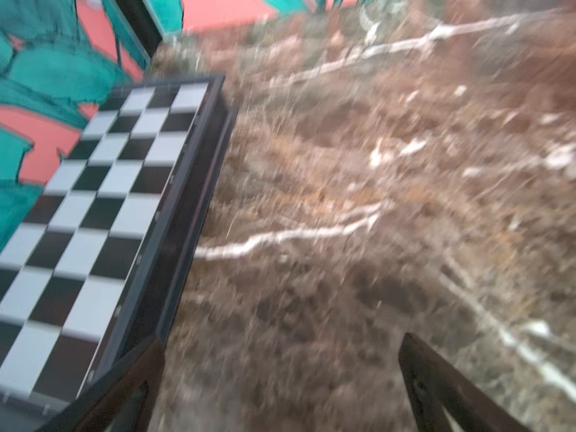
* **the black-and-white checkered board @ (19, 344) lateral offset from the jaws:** left 14.5 cm
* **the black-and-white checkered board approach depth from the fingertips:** 2.7 cm
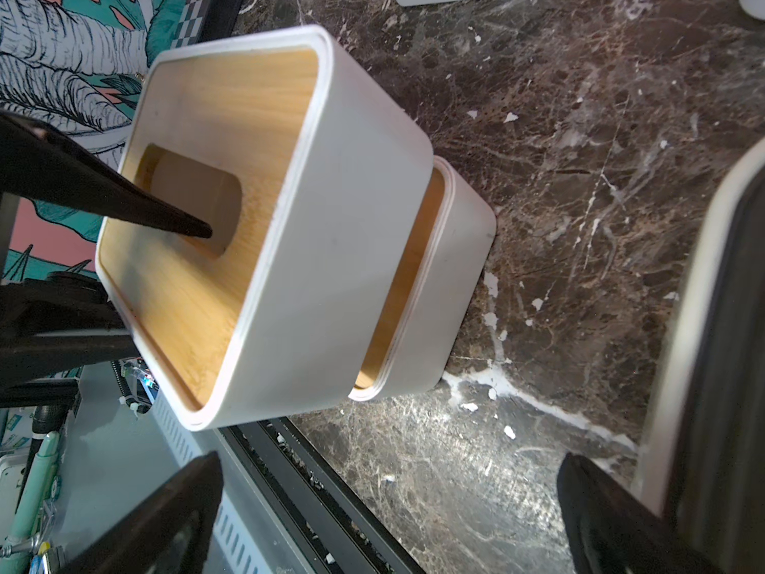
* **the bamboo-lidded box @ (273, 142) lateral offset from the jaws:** left 3.6 cm
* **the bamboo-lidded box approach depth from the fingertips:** 5.1 cm
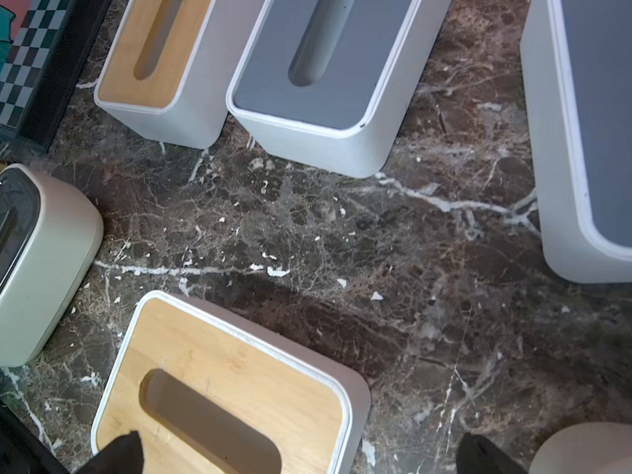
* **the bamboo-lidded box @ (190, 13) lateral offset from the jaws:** left 10.1 cm
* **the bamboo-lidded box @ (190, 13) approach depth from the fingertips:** 29.9 cm
